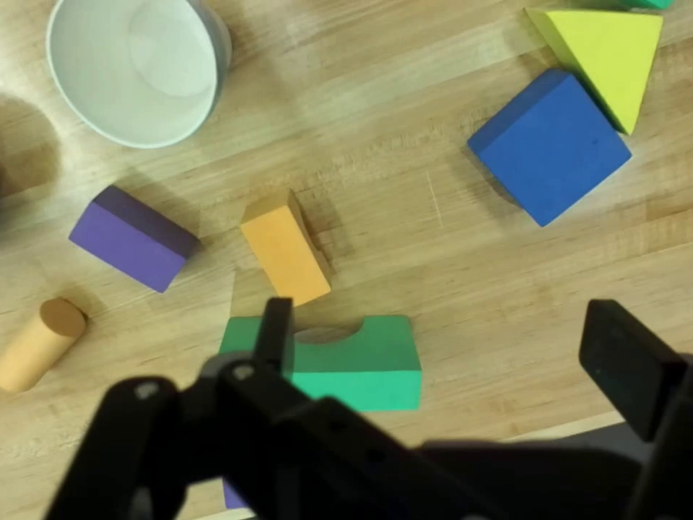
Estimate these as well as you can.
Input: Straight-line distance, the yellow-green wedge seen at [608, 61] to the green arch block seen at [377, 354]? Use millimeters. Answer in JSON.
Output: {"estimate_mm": 247}
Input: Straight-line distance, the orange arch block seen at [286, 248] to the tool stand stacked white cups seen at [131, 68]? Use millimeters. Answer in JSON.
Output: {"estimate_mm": 158}
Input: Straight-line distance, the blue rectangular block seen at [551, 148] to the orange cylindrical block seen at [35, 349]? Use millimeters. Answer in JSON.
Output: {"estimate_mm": 404}
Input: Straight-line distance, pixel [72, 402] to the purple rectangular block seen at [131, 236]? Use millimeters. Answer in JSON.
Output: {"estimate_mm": 211}
